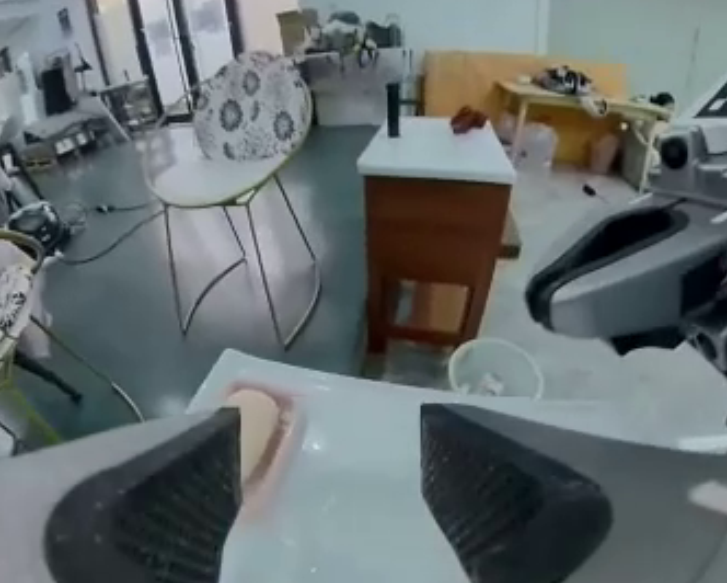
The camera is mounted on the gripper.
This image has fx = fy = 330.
The soap dish at (290, 426) appears at a camera distance of eleven inches.
Of the spot at pixel (349, 419) and the spot at pixel (548, 1), the more distant from the viewpoint is the spot at pixel (548, 1).
Checking the spot at pixel (176, 73) against the spot at pixel (449, 527), the farther from the camera turns out to be the spot at pixel (176, 73).
Out of the spot at pixel (325, 163) and the spot at pixel (329, 498), closest to the camera is the spot at pixel (329, 498).
The camera is separated from the spot at pixel (226, 47) by one hundred nineteen inches.
The vector from the soap dish at (290, 426) to the spot at pixel (226, 47) has a length of one hundred seventy-one inches.
